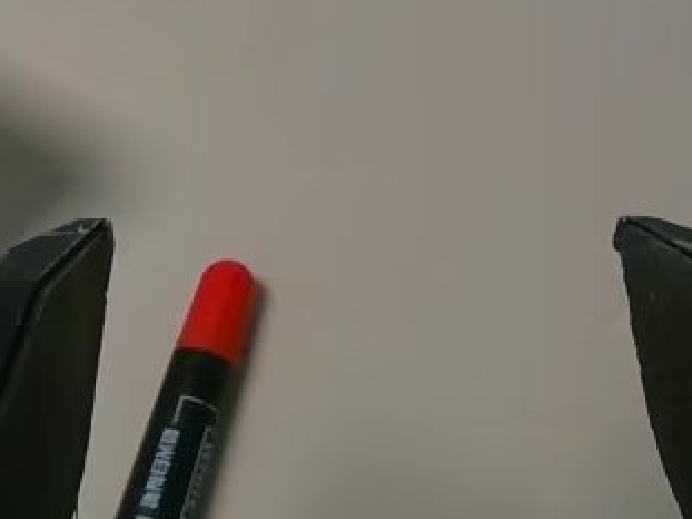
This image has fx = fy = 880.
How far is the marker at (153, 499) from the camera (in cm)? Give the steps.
Real size ≈ 2.2 cm
Edges: (126, 490), (204, 516)
Size in the image = √((204 − 126)² + (516 − 490)²) = 82 px
Depth = focal length × real size ÷ size in the image = 880 × 2.2 ÷ 82 = 23.6 cm
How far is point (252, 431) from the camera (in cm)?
23.5
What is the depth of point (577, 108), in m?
0.299
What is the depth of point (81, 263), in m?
0.103
